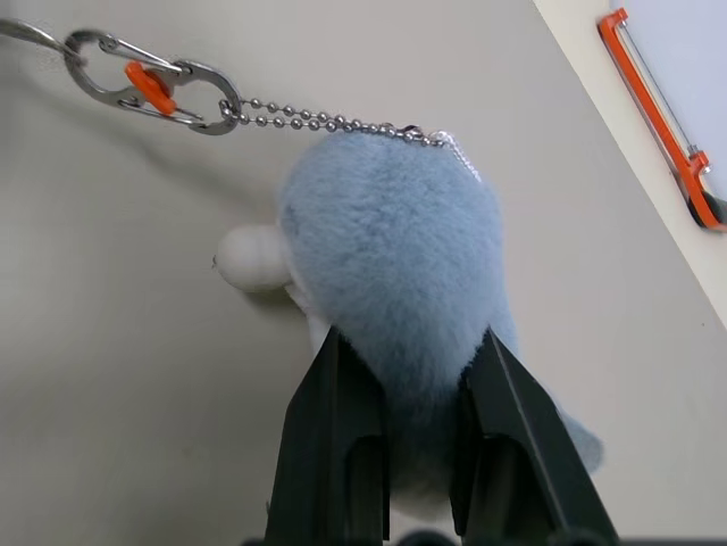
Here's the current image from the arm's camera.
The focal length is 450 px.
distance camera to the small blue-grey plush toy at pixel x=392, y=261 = 67 mm
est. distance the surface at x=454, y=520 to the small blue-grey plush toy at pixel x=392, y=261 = 43 mm
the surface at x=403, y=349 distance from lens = 66 mm
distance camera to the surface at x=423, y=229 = 69 mm
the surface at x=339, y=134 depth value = 83 mm
